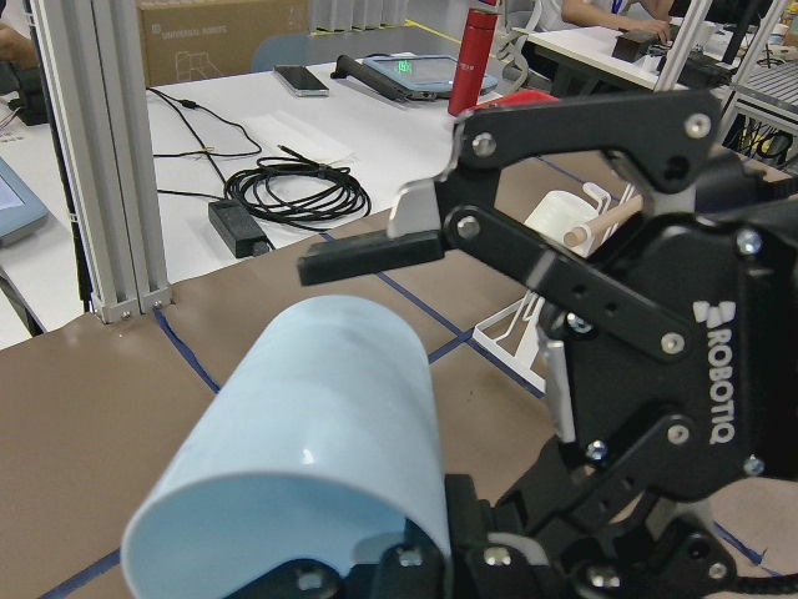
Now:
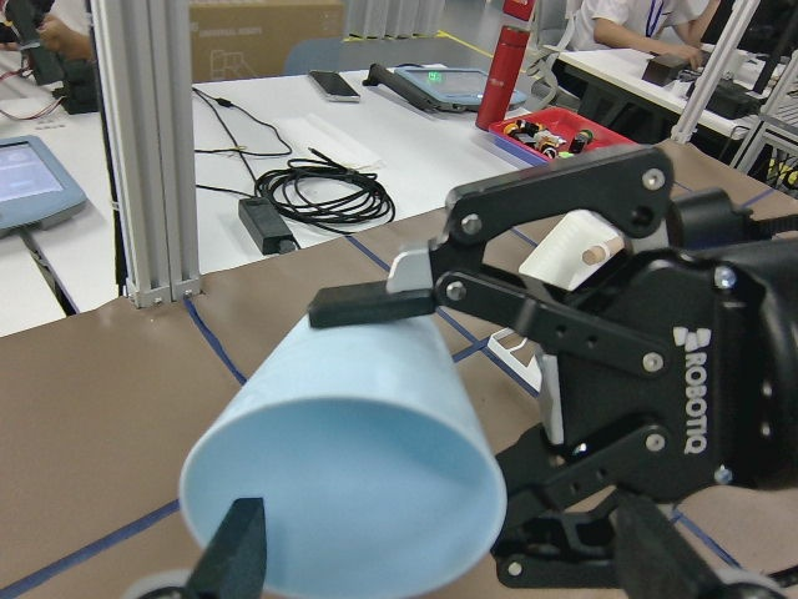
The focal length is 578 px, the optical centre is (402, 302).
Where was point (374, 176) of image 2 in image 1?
[347, 170]
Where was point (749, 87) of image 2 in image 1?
[719, 59]
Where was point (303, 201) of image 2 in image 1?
[275, 200]
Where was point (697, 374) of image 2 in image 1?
moved
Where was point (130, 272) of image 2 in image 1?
[94, 286]
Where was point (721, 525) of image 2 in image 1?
[720, 505]
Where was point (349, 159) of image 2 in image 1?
[321, 154]
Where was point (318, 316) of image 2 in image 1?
moved
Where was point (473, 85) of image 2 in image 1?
[443, 72]
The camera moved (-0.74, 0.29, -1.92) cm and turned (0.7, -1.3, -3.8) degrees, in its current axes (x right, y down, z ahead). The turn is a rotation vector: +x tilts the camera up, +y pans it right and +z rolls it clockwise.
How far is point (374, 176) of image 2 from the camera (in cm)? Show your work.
Match in image 1: (347, 170)
Lens distortion: small
Without the rotation = (347, 170) rotated by (-0.7, 1.3, 3.8) degrees = (369, 175)
Parallax in x = 369 - 374 = -5 px, too small to triangulate
Depth: about 103.1 cm
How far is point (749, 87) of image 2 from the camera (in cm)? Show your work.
Match in image 1: (719, 59)
Lens distortion: small
Without the rotation = (719, 59) rotated by (-0.7, 1.3, 3.8) degrees = (750, 86)
Parallax in x = 750 - 749 = 1 px, too small to triangulate
Depth: about 193.9 cm
